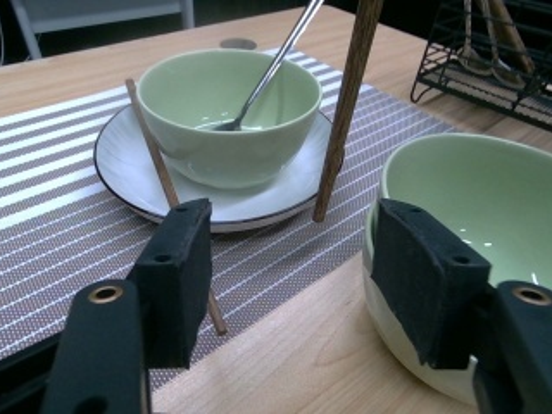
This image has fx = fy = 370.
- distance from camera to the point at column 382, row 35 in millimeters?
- ~566 millimeters
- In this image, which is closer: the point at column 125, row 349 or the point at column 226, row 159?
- The point at column 125, row 349
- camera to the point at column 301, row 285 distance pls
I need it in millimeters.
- ~224 millimeters
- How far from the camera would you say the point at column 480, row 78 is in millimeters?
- ~391 millimeters
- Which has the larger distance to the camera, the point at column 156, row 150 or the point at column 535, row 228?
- The point at column 156, row 150
